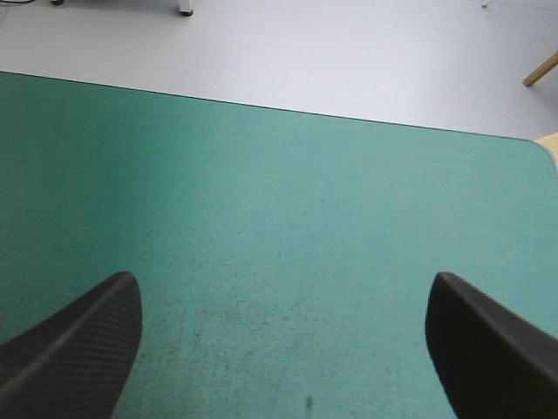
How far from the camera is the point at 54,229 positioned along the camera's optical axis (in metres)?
0.463

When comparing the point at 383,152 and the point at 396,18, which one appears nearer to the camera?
the point at 383,152

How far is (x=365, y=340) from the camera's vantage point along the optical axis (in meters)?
0.427

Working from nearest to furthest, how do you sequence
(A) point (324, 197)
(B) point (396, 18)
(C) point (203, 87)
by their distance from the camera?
(A) point (324, 197), (C) point (203, 87), (B) point (396, 18)

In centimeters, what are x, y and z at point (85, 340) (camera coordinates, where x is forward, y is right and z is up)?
(9.1, -4.0, -3.2)

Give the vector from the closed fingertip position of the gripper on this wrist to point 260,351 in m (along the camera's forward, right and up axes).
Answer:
(0.291, -0.019, -0.123)

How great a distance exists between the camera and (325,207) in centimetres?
50.6

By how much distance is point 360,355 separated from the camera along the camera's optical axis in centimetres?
41.8

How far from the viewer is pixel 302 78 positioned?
1.570m

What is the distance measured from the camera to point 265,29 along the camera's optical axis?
1.689 meters

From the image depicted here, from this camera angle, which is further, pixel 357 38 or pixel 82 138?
pixel 357 38

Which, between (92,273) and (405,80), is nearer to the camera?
(92,273)

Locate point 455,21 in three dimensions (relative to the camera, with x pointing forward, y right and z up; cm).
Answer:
(181.6, 74.0, 70.1)

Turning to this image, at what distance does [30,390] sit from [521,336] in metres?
0.090

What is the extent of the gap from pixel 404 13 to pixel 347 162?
1.514 meters

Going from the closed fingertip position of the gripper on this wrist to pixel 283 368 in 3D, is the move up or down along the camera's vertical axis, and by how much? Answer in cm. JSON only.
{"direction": "down", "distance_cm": 13.6}

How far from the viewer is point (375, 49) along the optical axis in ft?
5.513

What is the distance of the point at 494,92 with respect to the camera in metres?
1.610

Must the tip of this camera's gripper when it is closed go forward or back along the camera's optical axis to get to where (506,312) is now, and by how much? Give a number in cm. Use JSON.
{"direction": "back", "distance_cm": 2.5}

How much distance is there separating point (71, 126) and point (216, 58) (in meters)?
1.121

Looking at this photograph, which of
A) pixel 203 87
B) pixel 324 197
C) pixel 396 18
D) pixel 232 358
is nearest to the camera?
pixel 232 358

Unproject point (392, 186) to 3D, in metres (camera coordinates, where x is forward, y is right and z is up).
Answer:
(0.530, 0.141, 0.004)

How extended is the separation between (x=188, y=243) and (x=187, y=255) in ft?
0.047

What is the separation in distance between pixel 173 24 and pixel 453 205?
4.718 ft

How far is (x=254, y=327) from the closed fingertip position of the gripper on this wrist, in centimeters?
32.1

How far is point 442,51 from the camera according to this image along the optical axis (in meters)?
1.703

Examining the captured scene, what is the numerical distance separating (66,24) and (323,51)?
95.3 cm
